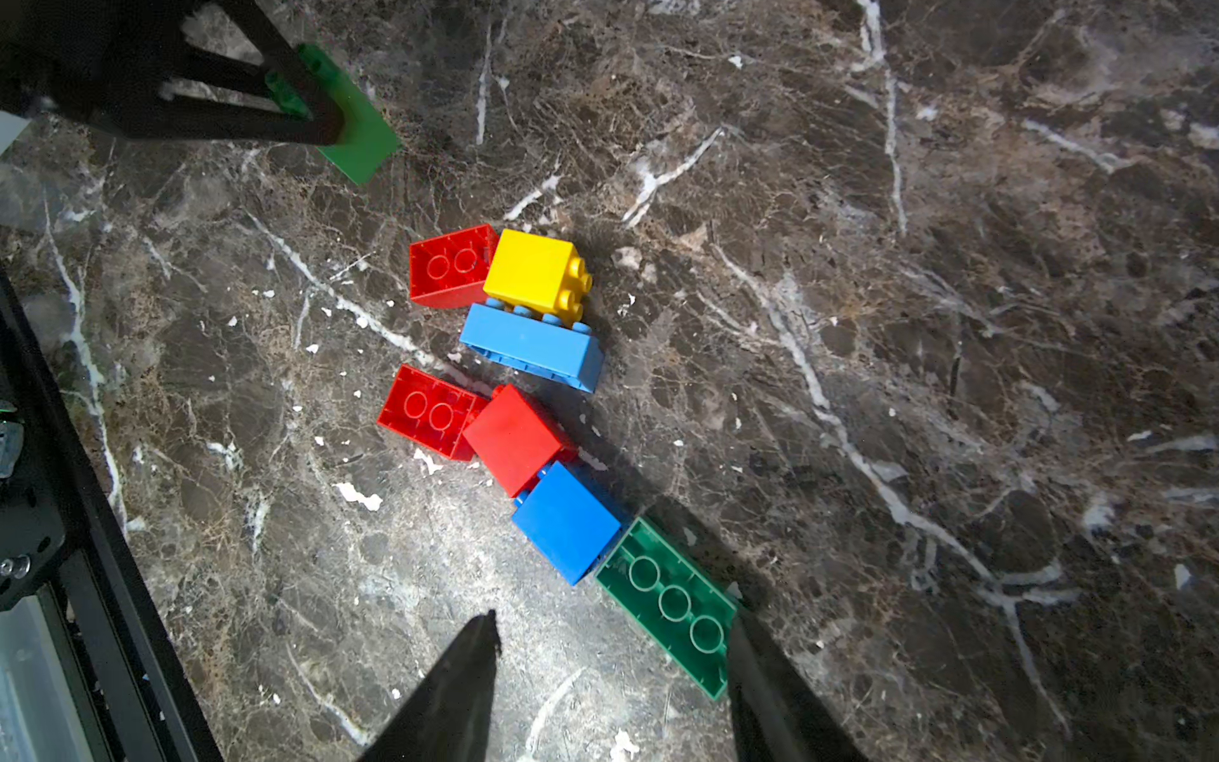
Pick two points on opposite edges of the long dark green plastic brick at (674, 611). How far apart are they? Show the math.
Real size ≈ 3.1 cm
Edges: (651, 634), (708, 579)
Size in pixels = √((708 - 651)² + (634 - 579)²) = 79 px
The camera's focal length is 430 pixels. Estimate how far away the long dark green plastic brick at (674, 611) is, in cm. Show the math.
Distance from the camera = focal length · real size / size in pixels = 430 · 3.1 / 79 = 16.9 cm
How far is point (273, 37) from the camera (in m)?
0.156
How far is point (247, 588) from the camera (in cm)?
24.3
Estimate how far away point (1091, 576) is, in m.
0.168
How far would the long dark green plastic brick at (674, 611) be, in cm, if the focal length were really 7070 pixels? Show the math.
Distance from the camera = focal length · real size / size in pixels = 7070 · 3.1 / 79 = 277.4 cm
